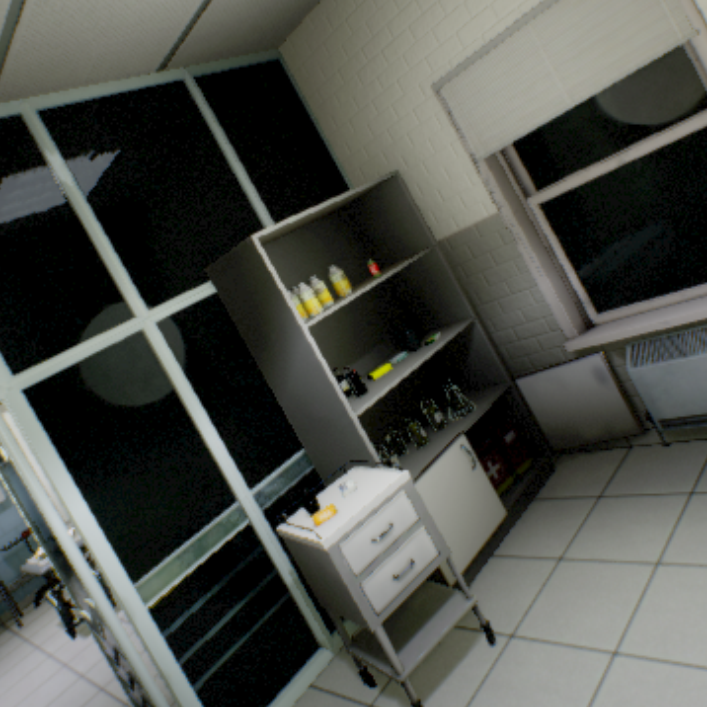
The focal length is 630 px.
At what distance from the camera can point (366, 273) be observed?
164 inches

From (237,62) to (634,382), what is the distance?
10.2 feet

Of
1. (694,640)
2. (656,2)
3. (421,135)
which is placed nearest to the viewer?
(694,640)

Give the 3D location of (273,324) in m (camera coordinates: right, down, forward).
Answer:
(-0.41, -0.17, 3.28)

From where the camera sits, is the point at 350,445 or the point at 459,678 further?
the point at 350,445

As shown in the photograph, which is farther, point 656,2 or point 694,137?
point 694,137

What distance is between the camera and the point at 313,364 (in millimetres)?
3209

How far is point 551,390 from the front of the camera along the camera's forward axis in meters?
3.89

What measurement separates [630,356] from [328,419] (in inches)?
66.6

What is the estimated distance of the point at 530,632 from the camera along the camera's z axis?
9.57 ft

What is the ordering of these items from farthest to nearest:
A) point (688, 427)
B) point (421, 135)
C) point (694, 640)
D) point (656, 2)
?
point (421, 135)
point (688, 427)
point (656, 2)
point (694, 640)

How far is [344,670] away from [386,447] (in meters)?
1.19

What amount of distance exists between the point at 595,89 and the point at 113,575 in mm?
3170

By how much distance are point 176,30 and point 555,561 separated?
3.33 m

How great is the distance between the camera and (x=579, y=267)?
3655 millimetres

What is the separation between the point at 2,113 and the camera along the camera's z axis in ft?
9.84

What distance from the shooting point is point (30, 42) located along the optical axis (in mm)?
2593

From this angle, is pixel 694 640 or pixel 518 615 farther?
pixel 518 615

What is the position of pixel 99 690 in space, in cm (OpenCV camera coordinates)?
(-175, 228, 469)

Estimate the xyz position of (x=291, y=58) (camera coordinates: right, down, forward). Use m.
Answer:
(-0.43, -2.05, 4.13)

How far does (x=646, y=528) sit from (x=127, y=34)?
11.4ft

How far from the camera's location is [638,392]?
3516mm

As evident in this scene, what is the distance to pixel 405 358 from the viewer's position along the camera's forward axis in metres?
3.81
